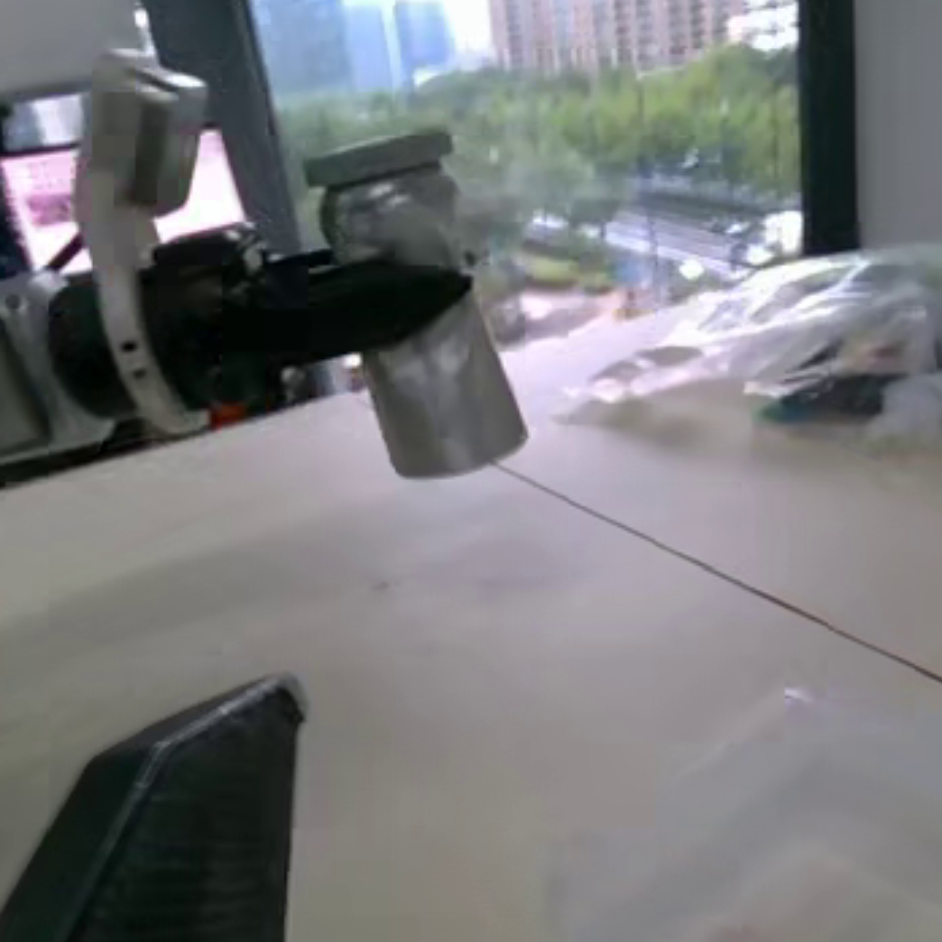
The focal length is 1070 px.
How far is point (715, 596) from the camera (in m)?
0.428
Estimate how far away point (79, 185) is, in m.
0.331
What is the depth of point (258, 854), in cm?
8.6
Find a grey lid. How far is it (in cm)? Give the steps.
Position in the image: (366, 163)
Endpoints: (306, 177), (450, 141)
Apparent size = sqrt((450 - 306)**2 + (177 - 141)**2) = 148 px
Real size ~ 4.9 cm
Distance = focal length * real size / apparent size = 1070 * 4.9 / 148 = 35.4 cm
